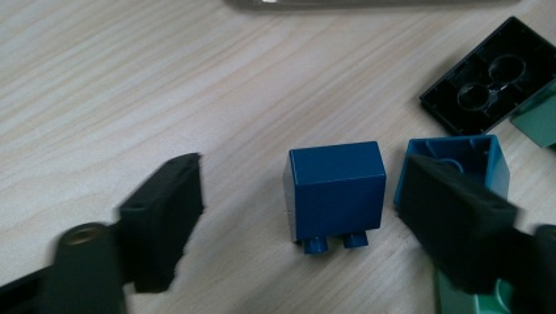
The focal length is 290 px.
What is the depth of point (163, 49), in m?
0.149
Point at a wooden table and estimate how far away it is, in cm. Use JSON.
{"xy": [131, 79], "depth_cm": 14.1}
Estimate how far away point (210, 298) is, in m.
0.109
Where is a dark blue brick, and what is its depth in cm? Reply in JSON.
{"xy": [335, 190], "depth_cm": 9.6}
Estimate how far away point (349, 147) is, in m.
0.101
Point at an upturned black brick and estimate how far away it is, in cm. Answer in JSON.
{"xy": [495, 79], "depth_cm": 12.6}
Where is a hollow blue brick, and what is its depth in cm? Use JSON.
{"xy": [459, 153], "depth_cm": 11.3}
